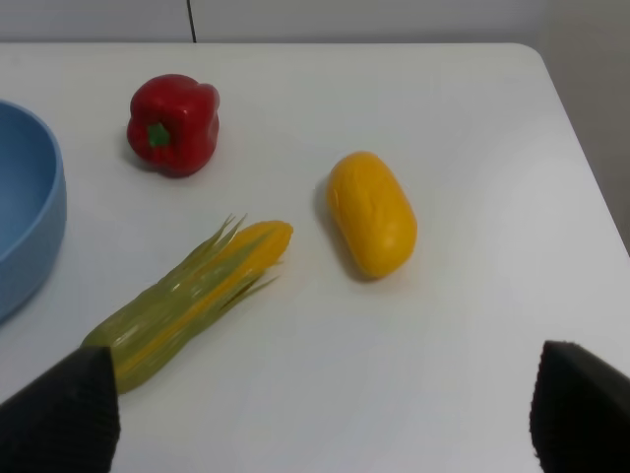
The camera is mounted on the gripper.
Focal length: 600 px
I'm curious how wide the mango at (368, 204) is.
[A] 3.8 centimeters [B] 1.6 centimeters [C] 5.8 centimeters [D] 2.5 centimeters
[C]
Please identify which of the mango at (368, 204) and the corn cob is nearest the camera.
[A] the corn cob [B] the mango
[A]
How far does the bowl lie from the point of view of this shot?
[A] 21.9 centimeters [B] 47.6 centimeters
[B]
